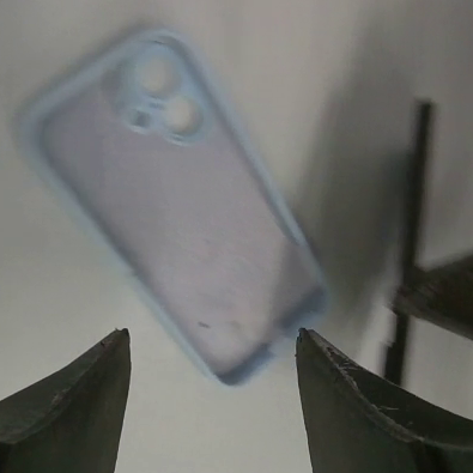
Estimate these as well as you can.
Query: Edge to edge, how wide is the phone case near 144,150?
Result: 7.6 centimetres
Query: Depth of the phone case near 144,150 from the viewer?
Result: 18.9 centimetres
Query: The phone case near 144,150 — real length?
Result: 15.4 centimetres
